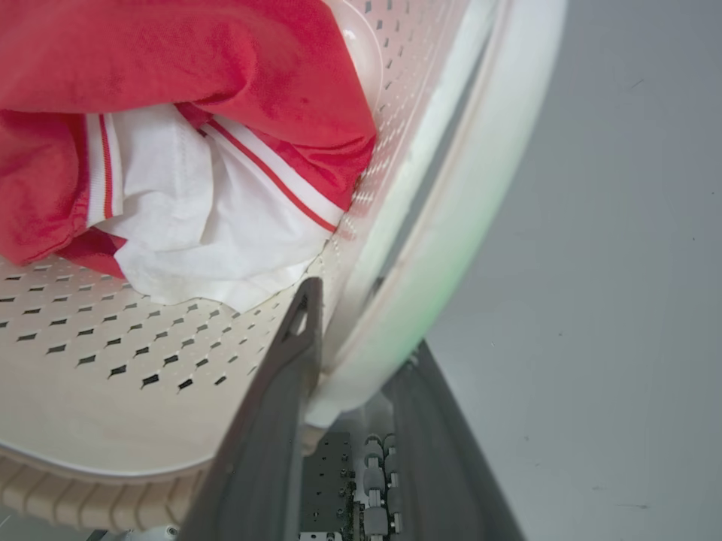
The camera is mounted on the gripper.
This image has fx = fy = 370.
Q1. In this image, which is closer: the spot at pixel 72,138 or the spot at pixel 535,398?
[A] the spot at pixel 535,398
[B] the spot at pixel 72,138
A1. B

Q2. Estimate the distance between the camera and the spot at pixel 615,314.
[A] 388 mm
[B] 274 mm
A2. A

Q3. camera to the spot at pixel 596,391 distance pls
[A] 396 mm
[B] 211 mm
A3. A

